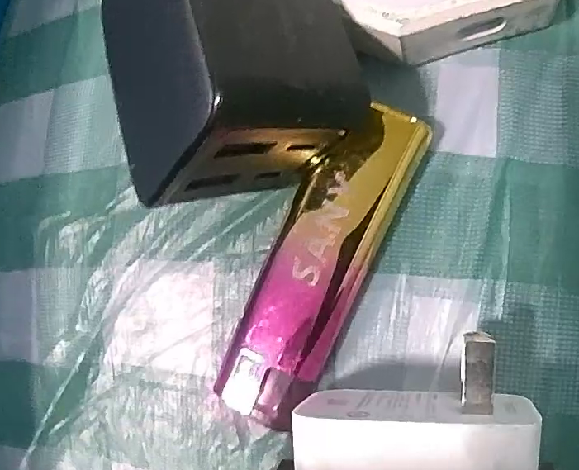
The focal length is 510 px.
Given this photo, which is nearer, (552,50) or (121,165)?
(552,50)

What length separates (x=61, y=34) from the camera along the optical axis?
162 mm

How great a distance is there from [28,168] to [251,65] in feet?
0.362

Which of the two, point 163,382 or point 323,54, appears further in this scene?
point 163,382

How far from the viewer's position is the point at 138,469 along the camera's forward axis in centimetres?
13.5

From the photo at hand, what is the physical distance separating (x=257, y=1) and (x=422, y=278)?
0.072m

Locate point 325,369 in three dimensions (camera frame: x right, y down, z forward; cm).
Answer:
(0.8, 3.2, 12.0)

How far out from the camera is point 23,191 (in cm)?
15.8

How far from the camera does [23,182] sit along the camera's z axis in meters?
0.158

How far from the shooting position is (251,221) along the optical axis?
0.428ft

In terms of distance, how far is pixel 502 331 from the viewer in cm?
10.9

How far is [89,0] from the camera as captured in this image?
160 millimetres

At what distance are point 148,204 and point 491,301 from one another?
3.14 inches

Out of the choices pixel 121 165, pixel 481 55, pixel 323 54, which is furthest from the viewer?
pixel 121 165

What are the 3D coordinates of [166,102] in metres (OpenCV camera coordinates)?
(-0.023, -0.025, 0.090)

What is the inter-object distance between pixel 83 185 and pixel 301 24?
0.087 meters

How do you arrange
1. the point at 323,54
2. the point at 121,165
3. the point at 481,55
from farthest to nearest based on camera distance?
the point at 121,165
the point at 481,55
the point at 323,54

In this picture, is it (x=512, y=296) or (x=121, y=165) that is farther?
(x=121, y=165)

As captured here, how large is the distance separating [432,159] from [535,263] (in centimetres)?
3.5

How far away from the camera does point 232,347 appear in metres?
0.119

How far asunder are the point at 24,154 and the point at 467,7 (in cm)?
14.3

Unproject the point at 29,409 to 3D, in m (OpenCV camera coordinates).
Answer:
(-0.091, 0.051, 0.150)

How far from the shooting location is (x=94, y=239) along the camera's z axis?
0.477 feet
